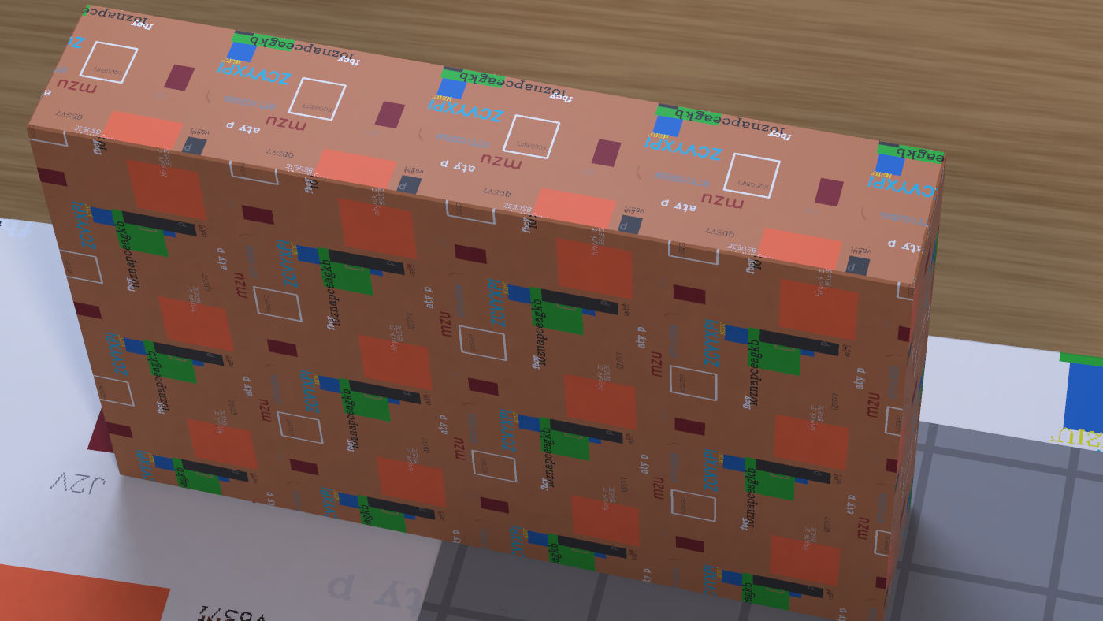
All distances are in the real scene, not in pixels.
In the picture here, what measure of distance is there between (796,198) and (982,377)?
226 millimetres

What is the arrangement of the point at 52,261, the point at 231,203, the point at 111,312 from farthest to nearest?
the point at 52,261 → the point at 111,312 → the point at 231,203

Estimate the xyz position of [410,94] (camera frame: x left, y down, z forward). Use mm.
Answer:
(45, -69, 946)

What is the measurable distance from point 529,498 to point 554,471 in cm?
2.2

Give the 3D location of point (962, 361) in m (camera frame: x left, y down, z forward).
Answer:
(-0.155, 0.019, 1.118)

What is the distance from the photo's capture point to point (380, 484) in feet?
3.467

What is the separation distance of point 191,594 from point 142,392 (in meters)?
0.077

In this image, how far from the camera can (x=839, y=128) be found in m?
2.097

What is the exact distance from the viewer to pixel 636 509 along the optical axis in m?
1.026

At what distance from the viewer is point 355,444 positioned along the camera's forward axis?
1.041 meters

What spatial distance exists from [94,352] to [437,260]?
0.159 metres

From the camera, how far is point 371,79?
0.951 meters

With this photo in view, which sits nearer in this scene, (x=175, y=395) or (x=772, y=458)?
(x=772, y=458)

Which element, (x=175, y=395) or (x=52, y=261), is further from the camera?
(x=52, y=261)

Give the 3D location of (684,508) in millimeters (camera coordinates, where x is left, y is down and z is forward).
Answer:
(-46, 68, 1018)

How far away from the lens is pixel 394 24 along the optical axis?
2175 millimetres

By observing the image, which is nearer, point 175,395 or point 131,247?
point 131,247

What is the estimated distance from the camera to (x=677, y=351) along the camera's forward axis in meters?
0.947

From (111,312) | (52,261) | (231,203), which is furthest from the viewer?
(52,261)

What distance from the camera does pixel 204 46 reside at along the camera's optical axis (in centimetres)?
96.2

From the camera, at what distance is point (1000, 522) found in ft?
3.518

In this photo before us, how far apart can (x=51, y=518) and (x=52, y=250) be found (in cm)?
12.8

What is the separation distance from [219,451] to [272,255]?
5.01 inches
